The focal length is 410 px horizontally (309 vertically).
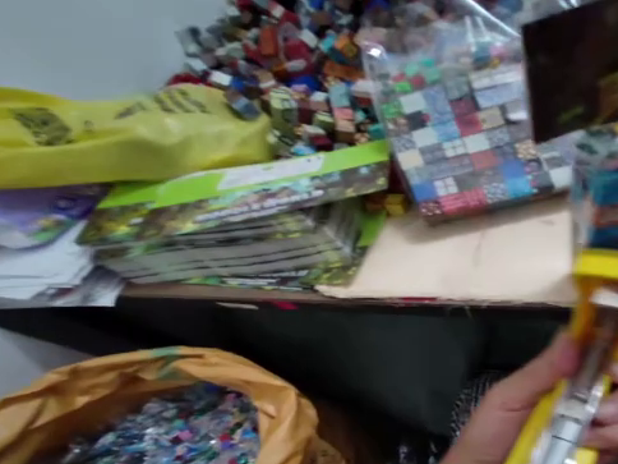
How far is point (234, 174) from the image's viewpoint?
0.51m

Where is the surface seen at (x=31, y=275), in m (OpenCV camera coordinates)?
(-0.272, 0.070, 0.540)

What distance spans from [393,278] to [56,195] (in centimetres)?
42.6

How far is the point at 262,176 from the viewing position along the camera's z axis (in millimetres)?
482

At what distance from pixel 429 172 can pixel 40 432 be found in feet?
1.92

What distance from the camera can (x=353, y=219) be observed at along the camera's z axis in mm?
448

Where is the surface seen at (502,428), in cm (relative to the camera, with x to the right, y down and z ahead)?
(8.5, 12.1, 15.7)

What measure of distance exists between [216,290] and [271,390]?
6.29 inches

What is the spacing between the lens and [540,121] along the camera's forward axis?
6.91 inches

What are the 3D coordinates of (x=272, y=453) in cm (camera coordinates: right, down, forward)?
(-4.7, 28.5, 38.3)

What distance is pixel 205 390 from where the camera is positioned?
26.29 inches

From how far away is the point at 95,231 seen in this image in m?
0.53

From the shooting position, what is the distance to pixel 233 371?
0.48m

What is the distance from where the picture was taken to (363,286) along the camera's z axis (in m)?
0.37

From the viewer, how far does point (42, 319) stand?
97.2 cm
